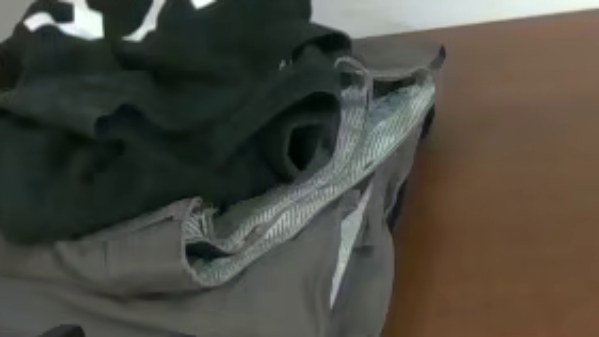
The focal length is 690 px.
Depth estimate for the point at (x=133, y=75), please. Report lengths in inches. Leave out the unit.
13.9
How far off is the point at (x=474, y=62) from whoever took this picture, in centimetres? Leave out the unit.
53.5
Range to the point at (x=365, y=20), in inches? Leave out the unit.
24.2
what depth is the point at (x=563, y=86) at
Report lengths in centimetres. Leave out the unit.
47.8
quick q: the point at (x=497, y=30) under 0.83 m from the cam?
yes
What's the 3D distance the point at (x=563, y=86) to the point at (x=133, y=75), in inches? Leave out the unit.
11.7
